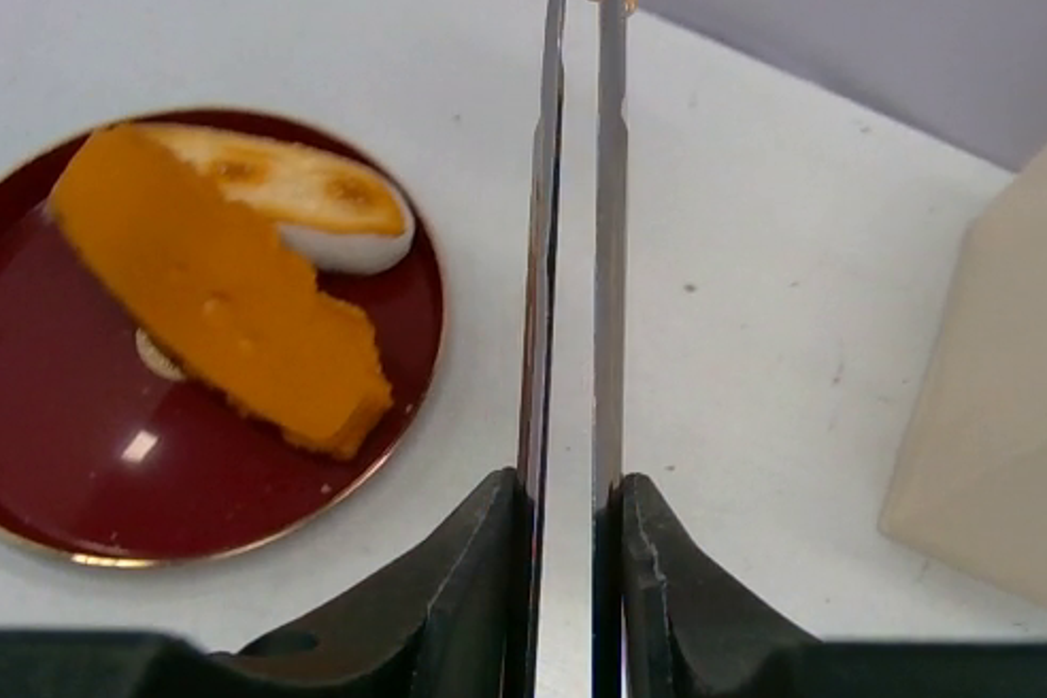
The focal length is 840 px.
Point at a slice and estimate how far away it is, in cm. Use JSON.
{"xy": [201, 271], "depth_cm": 45.3}
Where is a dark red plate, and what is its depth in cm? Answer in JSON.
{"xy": [101, 460], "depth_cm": 46.4}
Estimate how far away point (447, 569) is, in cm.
9.8
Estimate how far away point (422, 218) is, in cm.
52.6
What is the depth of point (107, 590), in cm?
44.3
